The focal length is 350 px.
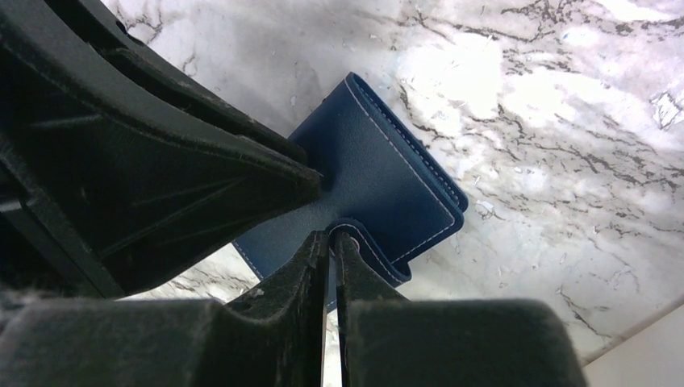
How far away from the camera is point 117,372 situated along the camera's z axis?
3.0cm

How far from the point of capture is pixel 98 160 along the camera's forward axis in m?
0.088

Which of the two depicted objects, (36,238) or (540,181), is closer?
(36,238)

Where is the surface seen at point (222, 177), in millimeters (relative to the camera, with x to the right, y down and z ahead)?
(-39, -6, 113)

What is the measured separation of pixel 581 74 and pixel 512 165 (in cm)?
3.9

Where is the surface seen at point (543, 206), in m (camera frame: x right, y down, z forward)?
(0.081, 0.005, 0.142)

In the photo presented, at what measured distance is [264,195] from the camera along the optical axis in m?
0.129

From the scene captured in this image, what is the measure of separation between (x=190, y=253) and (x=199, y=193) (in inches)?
1.03

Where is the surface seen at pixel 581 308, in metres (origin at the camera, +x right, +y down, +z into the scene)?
(0.103, 0.049, 0.150)

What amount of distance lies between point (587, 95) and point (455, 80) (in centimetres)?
4.7

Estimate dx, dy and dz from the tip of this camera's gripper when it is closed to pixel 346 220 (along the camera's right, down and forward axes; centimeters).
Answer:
(0.6, -0.8, 0.2)

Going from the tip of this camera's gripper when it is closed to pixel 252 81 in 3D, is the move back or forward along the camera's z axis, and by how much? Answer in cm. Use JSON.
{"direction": "forward", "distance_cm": 2.1}

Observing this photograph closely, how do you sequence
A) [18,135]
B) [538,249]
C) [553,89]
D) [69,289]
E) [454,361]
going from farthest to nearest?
[538,249]
[553,89]
[69,289]
[18,135]
[454,361]

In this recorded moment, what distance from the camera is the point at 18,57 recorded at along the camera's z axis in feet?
0.207

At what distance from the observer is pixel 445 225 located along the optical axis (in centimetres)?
13.7

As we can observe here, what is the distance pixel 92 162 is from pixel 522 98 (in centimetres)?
14.2

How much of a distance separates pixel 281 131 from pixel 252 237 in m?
0.055

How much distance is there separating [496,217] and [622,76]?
6.6 centimetres

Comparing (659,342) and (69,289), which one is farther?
(659,342)

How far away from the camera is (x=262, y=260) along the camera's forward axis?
7.02 inches

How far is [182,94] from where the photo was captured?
0.113 m

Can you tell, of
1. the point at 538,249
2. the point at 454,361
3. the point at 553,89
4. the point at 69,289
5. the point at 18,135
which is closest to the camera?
the point at 454,361

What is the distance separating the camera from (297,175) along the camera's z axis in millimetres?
131

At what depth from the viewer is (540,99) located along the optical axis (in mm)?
131

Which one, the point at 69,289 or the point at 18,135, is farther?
the point at 69,289

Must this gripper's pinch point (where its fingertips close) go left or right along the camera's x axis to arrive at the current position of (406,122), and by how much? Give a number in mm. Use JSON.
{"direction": "right", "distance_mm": 32}

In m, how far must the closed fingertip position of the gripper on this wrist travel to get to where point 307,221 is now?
0.019
